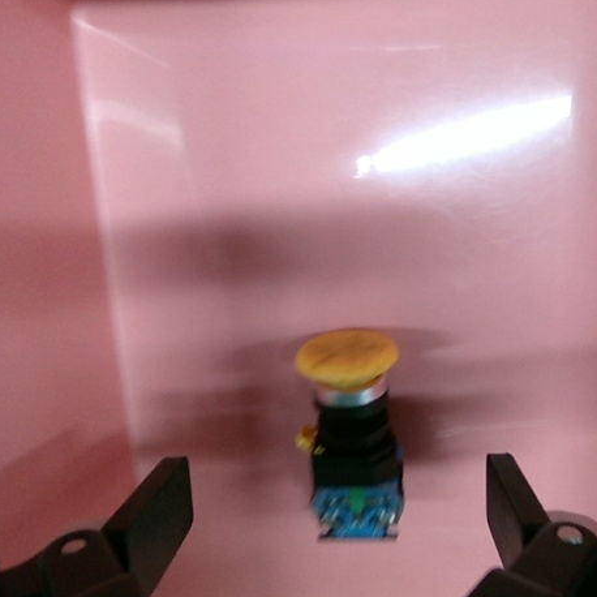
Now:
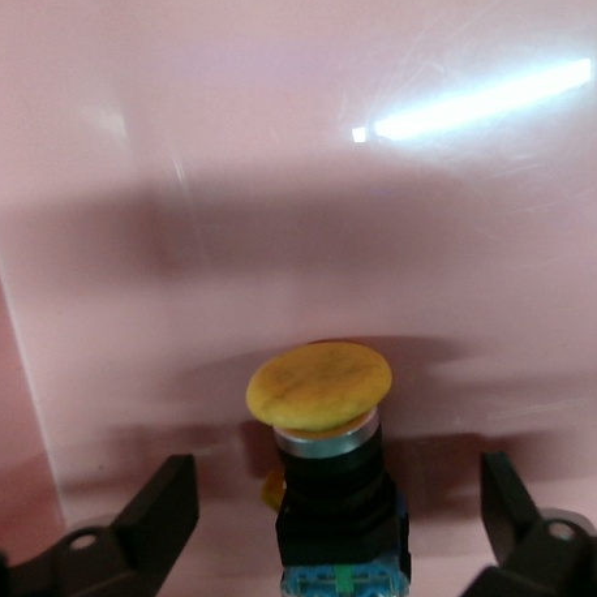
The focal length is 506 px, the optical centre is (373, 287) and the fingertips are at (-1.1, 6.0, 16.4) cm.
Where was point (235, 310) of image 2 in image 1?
[278, 305]
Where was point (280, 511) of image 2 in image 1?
[313, 448]
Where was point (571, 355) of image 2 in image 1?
[525, 343]
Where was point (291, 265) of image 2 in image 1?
[321, 273]
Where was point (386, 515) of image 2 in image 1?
[389, 453]
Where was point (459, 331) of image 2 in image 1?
[446, 326]
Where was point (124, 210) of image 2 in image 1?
[198, 230]
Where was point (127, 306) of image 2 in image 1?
[197, 302]
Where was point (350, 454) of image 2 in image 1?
[367, 406]
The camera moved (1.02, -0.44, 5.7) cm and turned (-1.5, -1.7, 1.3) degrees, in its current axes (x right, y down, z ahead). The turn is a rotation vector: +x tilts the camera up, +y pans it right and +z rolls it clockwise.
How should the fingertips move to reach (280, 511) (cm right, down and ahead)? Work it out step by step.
Match in image 1: (313, 448)
Lens distortion: small
Without the rotation = (313, 448) rotated by (1.5, 1.7, -1.3) degrees = (332, 434)
Disparity in y = 434 − 511 = -77 px
Pixels from centre = 434 − 287 = 147 px
Depth = (focal length × move down − pixels from centre × move ahead) / disparity = (506 × (-0.44) − 147 × 5.7) / (-77) = (-222.64 − 837.9) / (-77) = -1060.54 / (-77) = 13.8 cm
Right of the camera = (x − centre x) × depth / focal length = (280 − 373) × 13.8 / 506 = -2.5 cm
Down from the camera = (y − centre y) × depth / focal length = (511 − 287) × 13.8 / 506 = 6.1 cm
From the fingertips = (right, down, depth) − fingertips = (-2.5, 6.1, 13.8) − (-1.1, 6.0, 16.4) = (-1.4, 0.1, -2.6) cm
Between the fingers? maybe
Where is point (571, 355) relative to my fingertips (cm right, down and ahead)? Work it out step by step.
Match in image 1: (525, 343)
Lens distortion: small
Without the rotation = (525, 343) rotated by (1.5, 1.7, -1.3) degrees = (542, 326)
Disparity in x = 542 − 571 = -29 px
Pixels from centre = 542 − 373 = 169 px
Depth = (focal length × move right − pixels from centre × move ahead) / disparity = (506 × 1.02 − 169 × 5.7) / (-29) = (516.12 − 963.3) / (-29) = -447.18 / (-29) = 15.4 cm
Right of the camera = (x − centre x) × depth / focal length = (571 − 373) × 15.4 / 506 = 6.0 cm
Down from the camera = (y − centre y) × depth / focal length = (355 − 287) × 15.4 / 506 = 2.1 cm
From the fingertips = (right, down, depth) − fingertips = (6.0, 2.1, 15.4) − (-1.1, 6.0, 16.4) = (7.1, -3.9, -1.0) cm
Between the fingers? no
